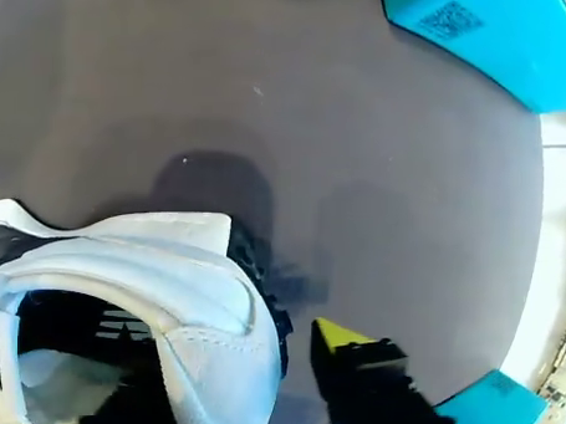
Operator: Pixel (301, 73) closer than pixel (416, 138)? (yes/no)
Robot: yes
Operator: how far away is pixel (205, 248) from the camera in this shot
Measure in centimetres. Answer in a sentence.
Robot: From where the picture was taken, pixel (205, 248) is about 11.1cm away.
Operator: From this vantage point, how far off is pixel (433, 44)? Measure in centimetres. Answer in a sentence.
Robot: Looking through the camera, pixel (433, 44) is about 17.3cm away.
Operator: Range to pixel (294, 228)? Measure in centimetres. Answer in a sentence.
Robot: The camera sees pixel (294, 228) at a depth of 15.6cm.
